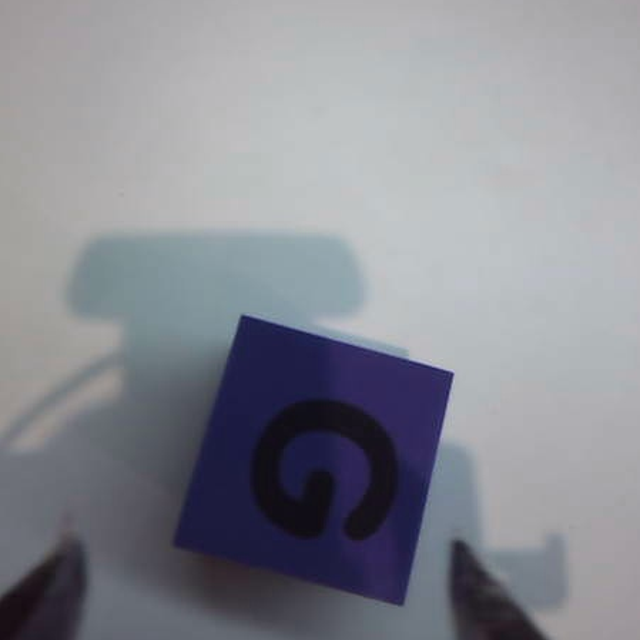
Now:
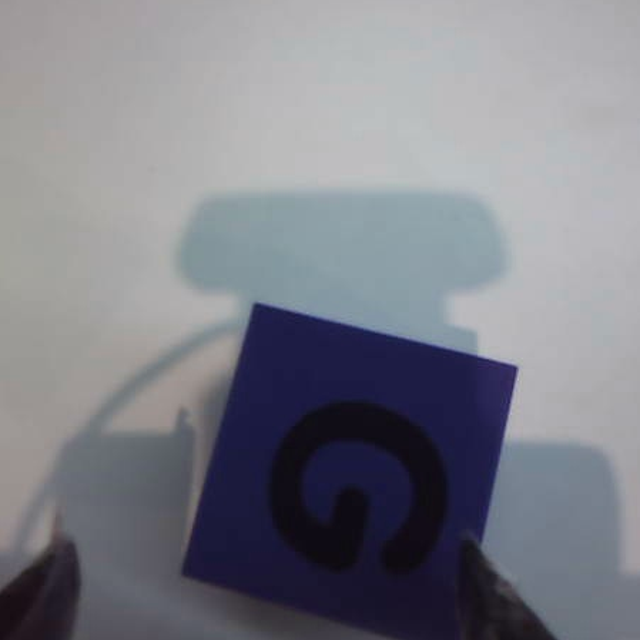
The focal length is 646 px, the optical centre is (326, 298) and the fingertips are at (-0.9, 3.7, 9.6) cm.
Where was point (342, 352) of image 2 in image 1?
[316, 358]
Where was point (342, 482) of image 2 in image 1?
[313, 466]
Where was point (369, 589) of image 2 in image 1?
[333, 554]
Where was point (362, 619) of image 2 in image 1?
[327, 579]
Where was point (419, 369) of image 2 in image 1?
[378, 373]
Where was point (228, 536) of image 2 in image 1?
[216, 512]
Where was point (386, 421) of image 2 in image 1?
[350, 415]
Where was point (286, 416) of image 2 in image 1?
[268, 410]
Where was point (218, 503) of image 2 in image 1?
[208, 484]
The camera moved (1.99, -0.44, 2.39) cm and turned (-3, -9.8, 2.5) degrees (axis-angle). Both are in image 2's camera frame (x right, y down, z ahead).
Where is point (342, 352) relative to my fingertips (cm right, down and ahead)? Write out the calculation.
Same point in image 1: (316, 358)
Lens distortion: small
Corrected for the turn = (316, 358) rotated by (3, 9.8, -2.5) degrees = (429, 322)
Shift in x = 429 - 342 = 87 px
Pixels from centre = 429 - 326 = 103 px
Depth = (focal length * move right - pixels from centre * move ahead) / shift = (646 * 1.99 - 103 * 2.39) / 87 = (1285.54 - 246.17) / 87 = 1039.37 / 87 = 11.9 cm
Right of the camera = (x - centre x) * depth / focal length = (342 - 326) * 11.9 / 646 = 0.3 cm
Down from the camera = (y - centre y) * depth / focal length = (352 - 298) * 11.9 / 646 = 1.0 cm
From the fingertips = (right, down, depth) - fingertips = (0.3, 1.0, 11.9) - (-0.9, 3.7, 9.6) = (1.2, -2.7, 2.3) cm
Between the fingers? no
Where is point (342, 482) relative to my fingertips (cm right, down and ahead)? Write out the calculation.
Same point in image 1: (313, 466)
Lens distortion: small
Corrected for the turn = (313, 466) rotated by (3, 9.8, -2.5) degrees = (430, 430)
Shift in x = 430 - 342 = 88 px
Pixels from centre = 430 - 326 = 104 px
Depth = (focal length * move right - pixels from centre * move ahead) / shift = (646 * 1.99 - 104 * 2.39) / 88 = (1285.54 - 248.56) / 88 = 1036.98 / 88 = 11.8 cm
Right of the camera = (x - centre x) * depth / focal length = (342 - 326) * 11.8 / 646 = 0.3 cm
Down from the camera = (y - centre y) * depth / focal length = (482 - 298) * 11.8 / 646 = 3.4 cm
From the fingertips = (right, down, depth) - fingertips = (0.3, 3.4, 11.8) - (-0.9, 3.7, 9.6) = (1.2, -0.3, 2.2) cm
Between the fingers? no
